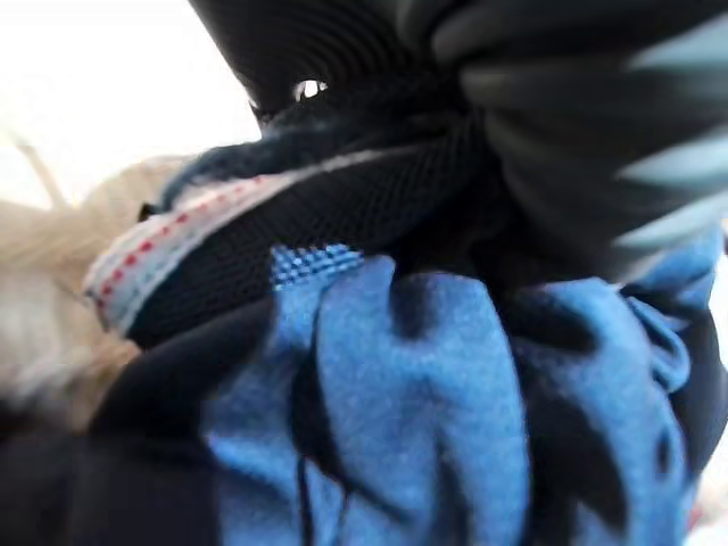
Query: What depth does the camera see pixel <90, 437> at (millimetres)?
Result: Around 66 mm.
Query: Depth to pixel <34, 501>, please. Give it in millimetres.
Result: Around 61 mm.
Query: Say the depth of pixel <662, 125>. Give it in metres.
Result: Around 0.046 m.
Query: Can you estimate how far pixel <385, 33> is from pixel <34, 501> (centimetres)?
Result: Around 10.6 cm.
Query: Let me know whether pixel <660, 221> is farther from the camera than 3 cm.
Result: Yep.
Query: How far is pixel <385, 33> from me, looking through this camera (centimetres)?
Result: Around 6.9 cm.
